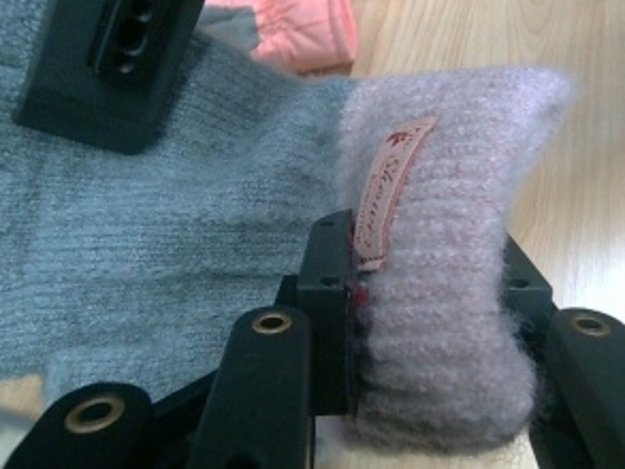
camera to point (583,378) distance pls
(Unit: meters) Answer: 0.058 meters.
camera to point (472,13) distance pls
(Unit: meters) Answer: 0.336 meters.
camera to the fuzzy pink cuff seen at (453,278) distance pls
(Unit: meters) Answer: 0.077 meters.
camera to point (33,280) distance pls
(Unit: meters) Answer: 0.100 meters.
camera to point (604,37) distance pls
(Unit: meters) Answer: 0.297 meters.
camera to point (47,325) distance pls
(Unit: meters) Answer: 0.101 meters.
